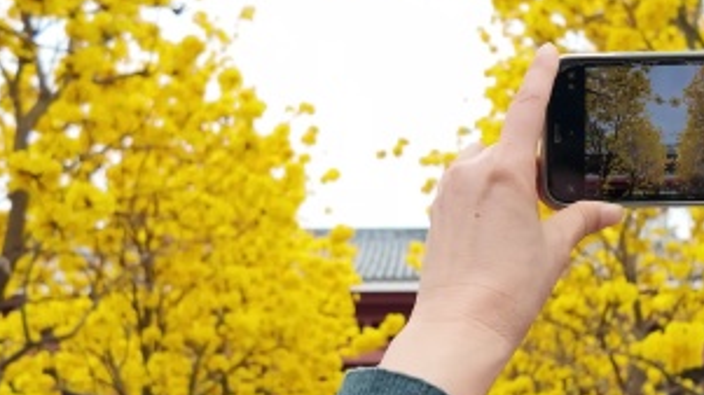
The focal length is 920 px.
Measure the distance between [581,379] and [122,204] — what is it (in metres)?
4.89

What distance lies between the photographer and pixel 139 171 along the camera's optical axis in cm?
678

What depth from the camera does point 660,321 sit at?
23.4 ft

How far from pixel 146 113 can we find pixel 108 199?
1.48 m

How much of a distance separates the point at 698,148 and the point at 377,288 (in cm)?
1483

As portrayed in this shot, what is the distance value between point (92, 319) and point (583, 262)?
3906 mm

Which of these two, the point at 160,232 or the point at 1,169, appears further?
the point at 160,232

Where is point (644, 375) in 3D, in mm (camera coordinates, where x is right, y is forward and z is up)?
(2913, 8978, -1771)

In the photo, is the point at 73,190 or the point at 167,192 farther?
the point at 167,192

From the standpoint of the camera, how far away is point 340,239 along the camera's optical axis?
9.56 metres

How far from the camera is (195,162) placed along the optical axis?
7.07 m

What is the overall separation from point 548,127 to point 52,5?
276cm

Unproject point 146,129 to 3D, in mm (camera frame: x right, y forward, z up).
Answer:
(-1298, 5925, 425)

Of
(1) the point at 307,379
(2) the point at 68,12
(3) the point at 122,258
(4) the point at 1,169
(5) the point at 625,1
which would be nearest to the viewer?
(2) the point at 68,12

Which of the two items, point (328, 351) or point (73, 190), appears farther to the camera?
point (328, 351)

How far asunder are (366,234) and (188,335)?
1549 centimetres

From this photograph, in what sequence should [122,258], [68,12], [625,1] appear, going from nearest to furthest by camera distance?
[68,12]
[625,1]
[122,258]

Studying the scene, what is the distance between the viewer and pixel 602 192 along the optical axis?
117cm

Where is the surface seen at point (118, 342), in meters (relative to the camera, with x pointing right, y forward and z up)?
(-1.92, 7.67, -1.20)

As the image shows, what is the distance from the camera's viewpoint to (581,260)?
7488 millimetres

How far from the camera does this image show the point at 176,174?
6982mm

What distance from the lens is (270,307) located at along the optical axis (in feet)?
26.9

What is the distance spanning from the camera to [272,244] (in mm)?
7934
